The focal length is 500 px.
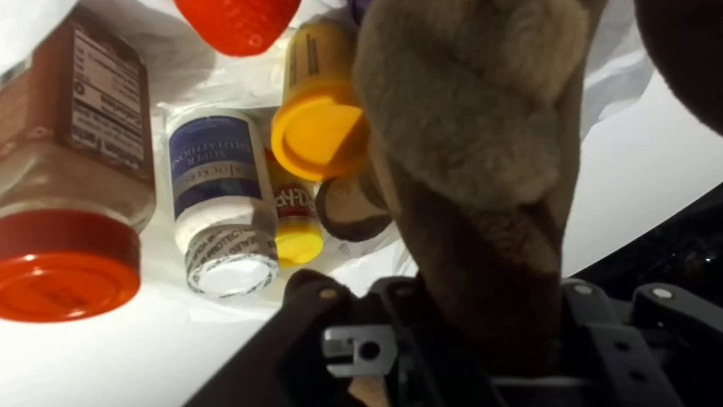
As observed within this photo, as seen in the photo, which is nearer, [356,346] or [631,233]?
[356,346]

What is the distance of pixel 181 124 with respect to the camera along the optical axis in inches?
9.45

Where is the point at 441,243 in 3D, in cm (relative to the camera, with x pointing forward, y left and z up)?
(11.2, -1.8, -0.9)

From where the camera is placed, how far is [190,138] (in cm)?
23.4

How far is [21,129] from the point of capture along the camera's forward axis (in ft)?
0.492

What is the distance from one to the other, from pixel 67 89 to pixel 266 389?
0.122 metres

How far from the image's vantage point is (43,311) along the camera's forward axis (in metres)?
0.152

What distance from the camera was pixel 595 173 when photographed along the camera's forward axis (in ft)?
1.459

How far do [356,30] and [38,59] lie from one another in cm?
12.2

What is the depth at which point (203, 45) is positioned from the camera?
20.9 centimetres

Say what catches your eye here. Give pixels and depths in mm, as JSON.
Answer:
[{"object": "white bottle", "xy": [218, 177], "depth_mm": 220}, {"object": "brown plush toy", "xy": [477, 103], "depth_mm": 102}, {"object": "orange cup", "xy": [320, 131], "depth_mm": 199}]

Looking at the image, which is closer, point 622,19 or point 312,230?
point 622,19

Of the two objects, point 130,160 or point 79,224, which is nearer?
point 79,224

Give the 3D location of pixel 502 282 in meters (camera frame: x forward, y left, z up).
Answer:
(0.110, -0.032, -0.018)

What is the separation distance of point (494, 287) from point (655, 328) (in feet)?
0.142

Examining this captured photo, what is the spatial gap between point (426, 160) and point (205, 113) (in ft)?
0.535

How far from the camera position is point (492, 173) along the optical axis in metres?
0.102

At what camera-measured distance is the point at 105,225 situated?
14.5 cm
